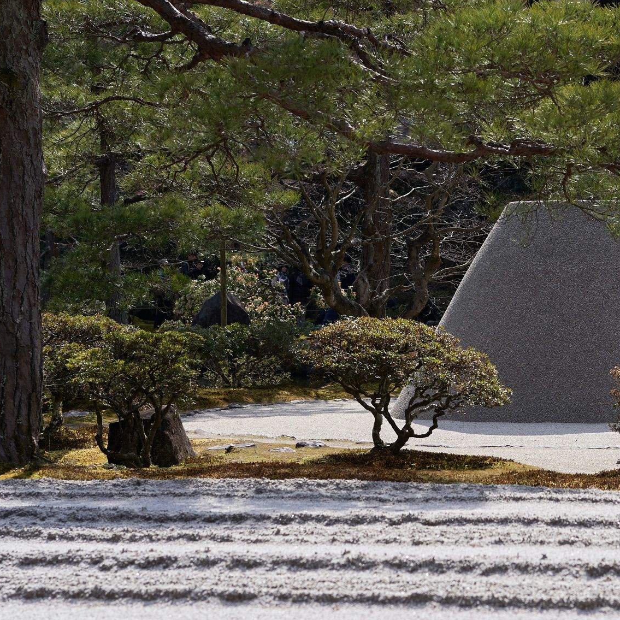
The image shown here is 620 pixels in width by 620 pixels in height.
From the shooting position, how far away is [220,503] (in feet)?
13.4

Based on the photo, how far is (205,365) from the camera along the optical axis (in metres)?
13.1

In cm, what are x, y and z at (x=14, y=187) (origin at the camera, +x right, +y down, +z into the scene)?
(-165, -68, 626)

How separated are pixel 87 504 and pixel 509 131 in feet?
10.1

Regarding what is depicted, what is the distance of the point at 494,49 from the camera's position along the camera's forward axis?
5.29 metres

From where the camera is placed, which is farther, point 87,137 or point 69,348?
point 87,137

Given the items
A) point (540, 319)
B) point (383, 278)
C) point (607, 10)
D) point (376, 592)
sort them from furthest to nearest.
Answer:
point (383, 278)
point (540, 319)
point (607, 10)
point (376, 592)

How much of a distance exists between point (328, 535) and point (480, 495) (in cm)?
104

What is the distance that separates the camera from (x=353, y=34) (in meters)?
6.33

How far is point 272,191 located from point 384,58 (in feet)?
17.6

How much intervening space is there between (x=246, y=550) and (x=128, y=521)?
0.67 meters

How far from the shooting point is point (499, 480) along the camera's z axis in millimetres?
5532

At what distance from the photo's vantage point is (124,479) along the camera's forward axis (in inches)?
196

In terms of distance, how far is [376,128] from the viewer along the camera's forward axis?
6.34 m

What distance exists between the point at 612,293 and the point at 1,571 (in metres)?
6.25

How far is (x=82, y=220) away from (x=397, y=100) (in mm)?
4969

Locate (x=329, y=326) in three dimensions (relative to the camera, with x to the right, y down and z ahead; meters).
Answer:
(0.11, 0.10, 6.56)

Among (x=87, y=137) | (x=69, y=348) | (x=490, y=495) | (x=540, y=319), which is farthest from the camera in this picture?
(x=87, y=137)

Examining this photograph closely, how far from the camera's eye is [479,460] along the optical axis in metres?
6.37

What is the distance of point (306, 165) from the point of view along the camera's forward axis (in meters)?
8.32

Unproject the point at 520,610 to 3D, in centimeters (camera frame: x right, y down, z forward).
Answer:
(50, 71, 268)

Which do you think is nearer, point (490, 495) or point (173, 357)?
point (490, 495)

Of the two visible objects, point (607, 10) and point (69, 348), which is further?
point (69, 348)
